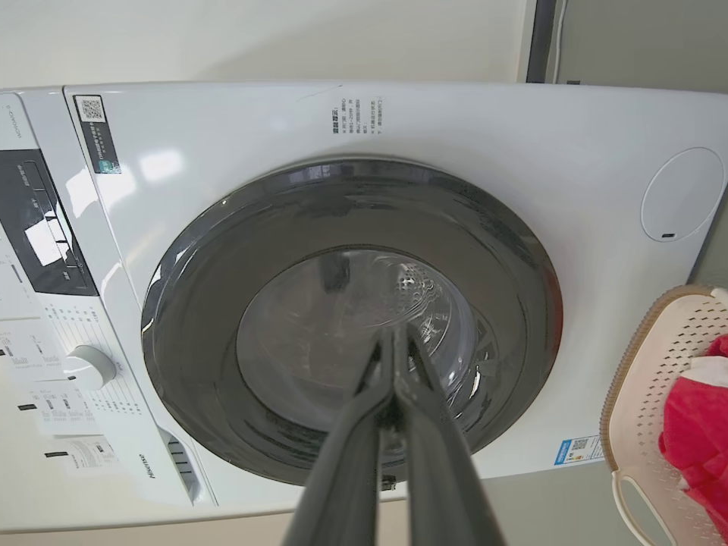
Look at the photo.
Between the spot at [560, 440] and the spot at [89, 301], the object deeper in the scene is the spot at [560, 440].
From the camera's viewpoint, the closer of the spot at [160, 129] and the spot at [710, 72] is the spot at [160, 129].
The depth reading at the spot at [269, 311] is 0.431 m.
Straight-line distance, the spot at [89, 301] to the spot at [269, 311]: 0.199 m.
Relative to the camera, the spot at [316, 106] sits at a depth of 0.339 m.
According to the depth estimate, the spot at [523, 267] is 0.369 m from the camera.
